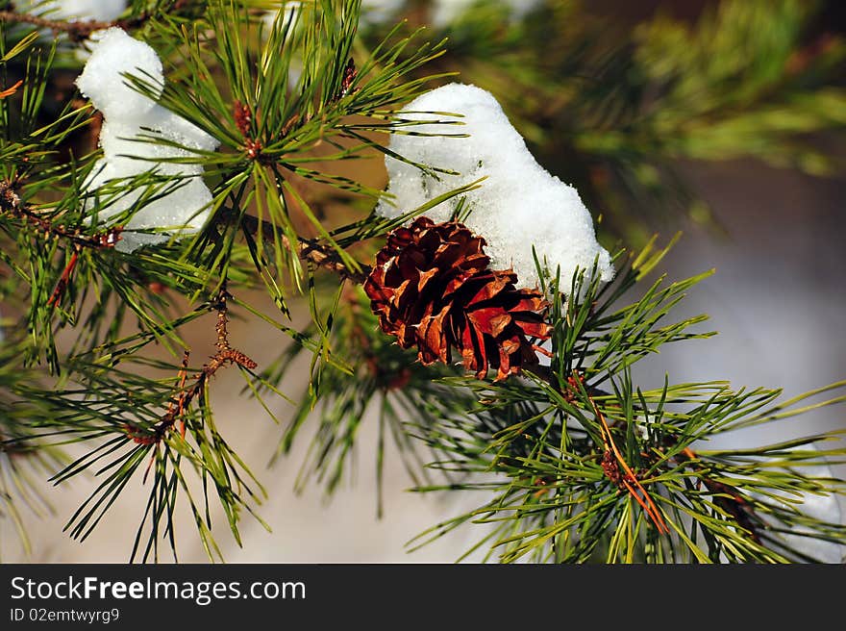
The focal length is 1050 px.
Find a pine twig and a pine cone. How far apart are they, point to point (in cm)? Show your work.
Pine twig: at (199, 380), depth ≈ 26.4 cm
Pine cone: at (455, 300), depth ≈ 26.9 cm
Offset across the image ≈ 6.7 cm
Depth offset = 26.9 - 26.4 = 0.5 cm
Straight-line distance = √(offset across the image² + depth offset²) = √(6.7² + 0.5²) = 6.7 cm
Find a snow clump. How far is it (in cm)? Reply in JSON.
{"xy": [503, 189], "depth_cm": 27.5}
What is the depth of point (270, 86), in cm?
25.1
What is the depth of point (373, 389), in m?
0.351
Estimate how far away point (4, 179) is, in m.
0.262
